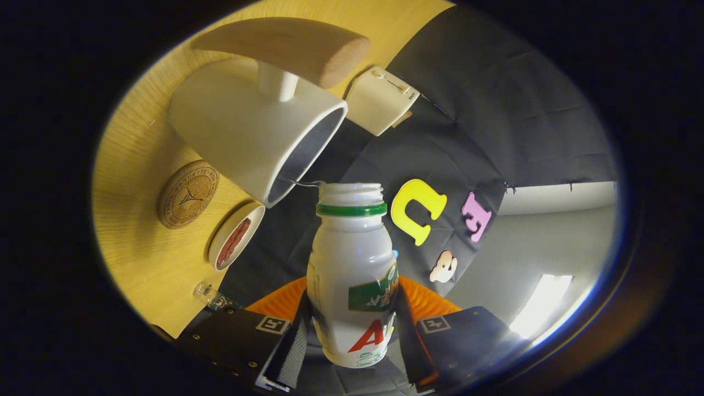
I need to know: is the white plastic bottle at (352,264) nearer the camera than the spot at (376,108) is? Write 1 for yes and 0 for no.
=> 1
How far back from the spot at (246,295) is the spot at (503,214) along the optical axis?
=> That's about 78.4 cm.
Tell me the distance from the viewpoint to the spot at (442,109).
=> It's about 88.1 cm away.
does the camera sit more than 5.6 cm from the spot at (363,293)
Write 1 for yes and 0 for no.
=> 1
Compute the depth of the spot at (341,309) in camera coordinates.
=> It's about 8.5 cm away.
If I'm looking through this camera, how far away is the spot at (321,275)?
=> 9.0 cm.
